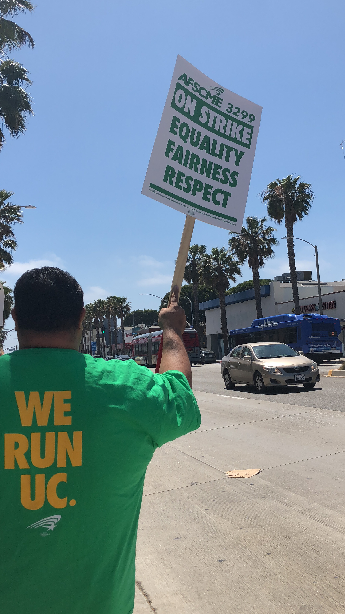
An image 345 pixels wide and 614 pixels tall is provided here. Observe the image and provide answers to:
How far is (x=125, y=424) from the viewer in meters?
1.41

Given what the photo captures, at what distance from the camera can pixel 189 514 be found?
4785 millimetres

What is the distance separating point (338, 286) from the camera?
1960 inches

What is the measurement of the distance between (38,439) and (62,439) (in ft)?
0.21

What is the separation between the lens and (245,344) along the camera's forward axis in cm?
1810

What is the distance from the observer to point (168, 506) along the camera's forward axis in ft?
16.7

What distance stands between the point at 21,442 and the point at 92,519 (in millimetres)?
301

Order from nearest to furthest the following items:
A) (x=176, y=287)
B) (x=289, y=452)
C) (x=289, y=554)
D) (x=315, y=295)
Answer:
(x=176, y=287) → (x=289, y=554) → (x=289, y=452) → (x=315, y=295)

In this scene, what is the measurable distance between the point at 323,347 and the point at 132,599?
28832mm

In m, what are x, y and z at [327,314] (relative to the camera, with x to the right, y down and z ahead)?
(12.42, 0.58, 38.99)

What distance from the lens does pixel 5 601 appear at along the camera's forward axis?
1283mm

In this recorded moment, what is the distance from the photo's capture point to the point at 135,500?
1528 millimetres

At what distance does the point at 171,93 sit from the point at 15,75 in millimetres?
23127

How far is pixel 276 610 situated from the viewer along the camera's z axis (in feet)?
9.59

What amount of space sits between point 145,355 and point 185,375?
44343 millimetres

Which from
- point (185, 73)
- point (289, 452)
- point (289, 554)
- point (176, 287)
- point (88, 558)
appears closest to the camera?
point (88, 558)

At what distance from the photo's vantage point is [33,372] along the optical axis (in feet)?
4.42

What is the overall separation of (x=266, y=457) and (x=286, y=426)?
7.32 ft

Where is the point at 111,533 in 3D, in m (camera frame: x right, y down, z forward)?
(-0.18, 0.66, 1.41)

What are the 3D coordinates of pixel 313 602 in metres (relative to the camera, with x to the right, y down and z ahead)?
(0.87, 1.82, 2.99)

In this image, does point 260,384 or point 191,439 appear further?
point 260,384

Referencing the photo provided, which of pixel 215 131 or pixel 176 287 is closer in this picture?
pixel 176 287

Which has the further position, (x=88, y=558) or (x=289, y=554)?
(x=289, y=554)
